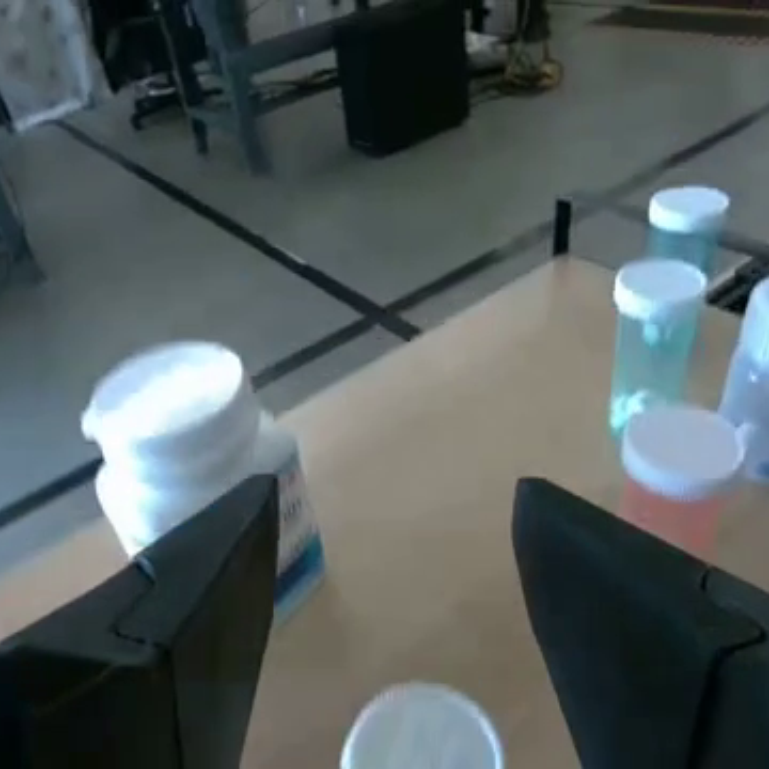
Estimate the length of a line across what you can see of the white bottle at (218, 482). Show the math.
True size ≈ 5.1 cm
Edges: (103, 510), (300, 463)
Size in pixels = √((300 - 103)² + (510 - 463)²) = 203 px
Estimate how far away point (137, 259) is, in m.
2.727
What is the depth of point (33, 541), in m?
1.661
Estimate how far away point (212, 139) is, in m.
3.633
